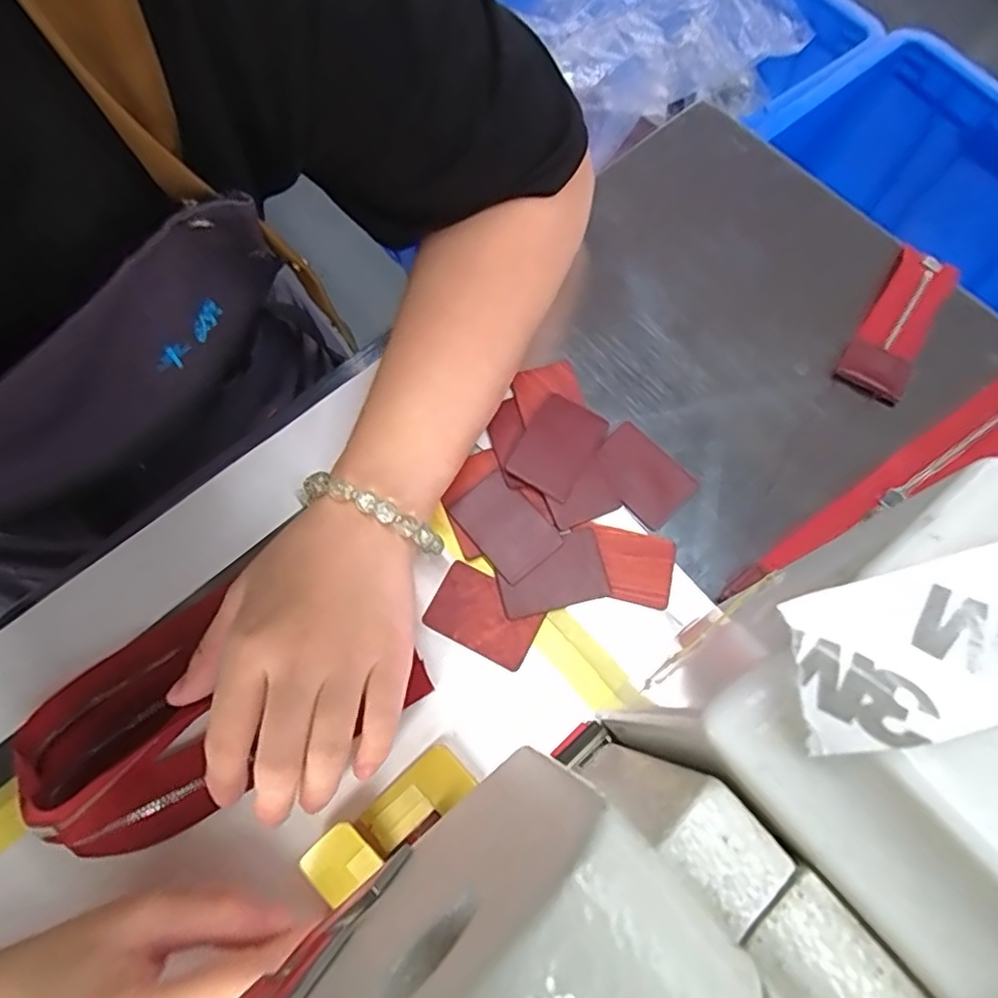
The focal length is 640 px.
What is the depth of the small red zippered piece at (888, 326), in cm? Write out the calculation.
Edges: (929, 256), (864, 392)
Actual size ≈ 8.2 cm
Size in the image = √((929 − 864)² + (392 − 256)²) = 151 px
Distance from the camera = focal length × actual size ÷ size in the image = 640 × 8.2 ÷ 151 = 34.8 cm
